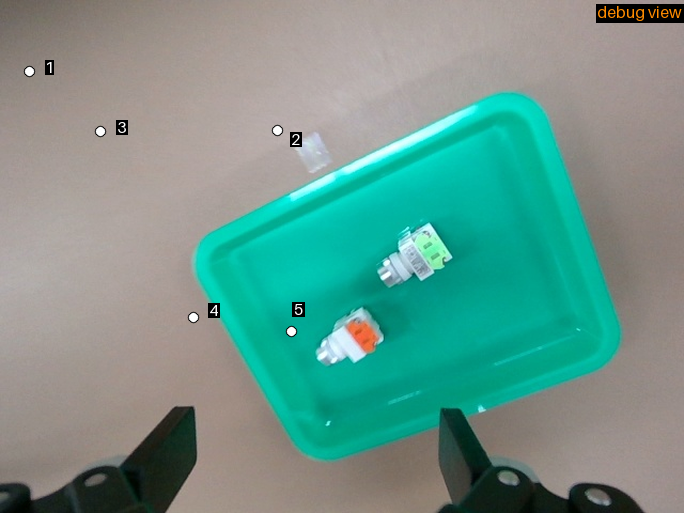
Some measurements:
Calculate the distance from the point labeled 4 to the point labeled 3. 19.9 cm
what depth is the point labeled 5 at 42.3 cm
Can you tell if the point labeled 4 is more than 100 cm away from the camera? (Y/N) N
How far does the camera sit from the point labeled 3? 38.7 cm
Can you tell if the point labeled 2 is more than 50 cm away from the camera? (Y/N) N
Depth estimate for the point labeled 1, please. 37.7 cm
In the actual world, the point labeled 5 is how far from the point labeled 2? 19.6 cm
